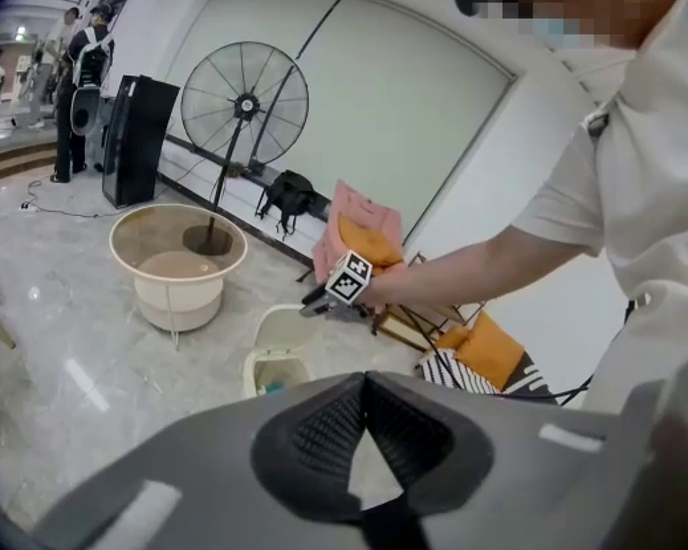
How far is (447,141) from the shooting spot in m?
1.456

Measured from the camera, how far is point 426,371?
1.201 meters

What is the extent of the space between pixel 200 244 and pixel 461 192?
74.95 inches

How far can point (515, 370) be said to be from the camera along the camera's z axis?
42.84 inches

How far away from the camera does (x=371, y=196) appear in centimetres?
177.7

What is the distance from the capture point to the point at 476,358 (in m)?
1.096

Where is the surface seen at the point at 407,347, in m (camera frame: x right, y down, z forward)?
(0.559, 0.649, 1.656)

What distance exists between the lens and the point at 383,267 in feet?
4.688

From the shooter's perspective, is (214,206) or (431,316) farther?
(431,316)

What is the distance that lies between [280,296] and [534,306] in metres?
2.057

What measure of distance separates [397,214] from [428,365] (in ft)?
4.047

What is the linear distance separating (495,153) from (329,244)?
1559 mm

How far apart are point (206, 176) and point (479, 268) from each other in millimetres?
2400

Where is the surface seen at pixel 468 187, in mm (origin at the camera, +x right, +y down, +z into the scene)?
(1012, -727, 1394)

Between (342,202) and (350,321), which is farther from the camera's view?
(350,321)

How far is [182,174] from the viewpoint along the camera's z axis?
1.752 metres

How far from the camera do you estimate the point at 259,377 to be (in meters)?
0.673

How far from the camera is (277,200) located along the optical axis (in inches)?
66.08

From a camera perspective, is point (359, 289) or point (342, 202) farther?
point (342, 202)

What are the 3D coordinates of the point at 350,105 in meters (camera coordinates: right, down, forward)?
(0.038, -1.495, 1.455)

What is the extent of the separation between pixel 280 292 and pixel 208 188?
1.382 metres

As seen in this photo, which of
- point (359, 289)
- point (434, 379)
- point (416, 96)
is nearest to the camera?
point (359, 289)

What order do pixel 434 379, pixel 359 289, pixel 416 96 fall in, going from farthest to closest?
pixel 416 96, pixel 434 379, pixel 359 289
